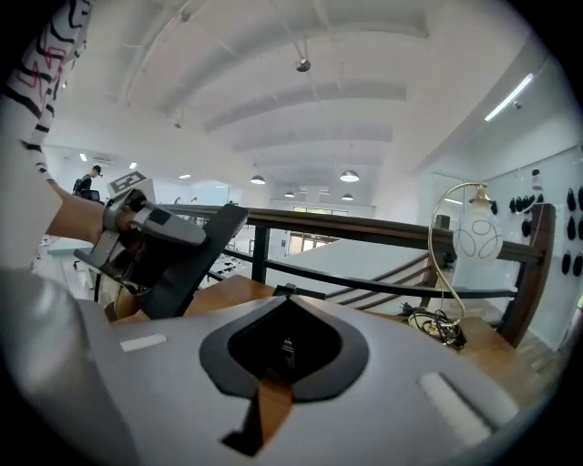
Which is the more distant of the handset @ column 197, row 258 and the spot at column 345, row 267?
spot at column 345, row 267
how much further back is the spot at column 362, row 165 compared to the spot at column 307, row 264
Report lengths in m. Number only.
2.42
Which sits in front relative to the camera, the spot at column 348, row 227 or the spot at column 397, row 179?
spot at column 348, row 227
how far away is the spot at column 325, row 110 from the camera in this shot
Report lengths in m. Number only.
2.71
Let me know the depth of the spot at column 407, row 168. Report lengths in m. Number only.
2.47
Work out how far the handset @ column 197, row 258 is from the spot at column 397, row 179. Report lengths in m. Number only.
4.37
